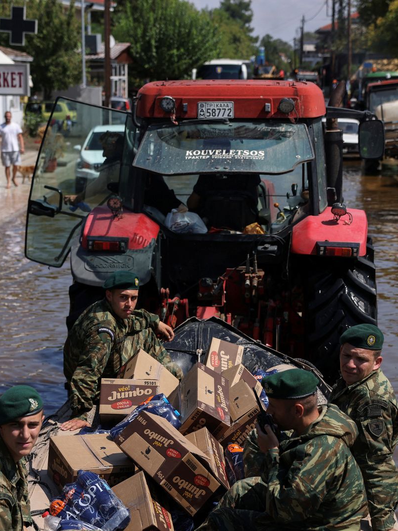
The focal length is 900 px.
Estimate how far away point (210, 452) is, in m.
4.98
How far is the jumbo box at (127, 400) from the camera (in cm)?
559.8
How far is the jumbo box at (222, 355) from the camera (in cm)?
619.1
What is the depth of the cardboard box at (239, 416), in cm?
540.2
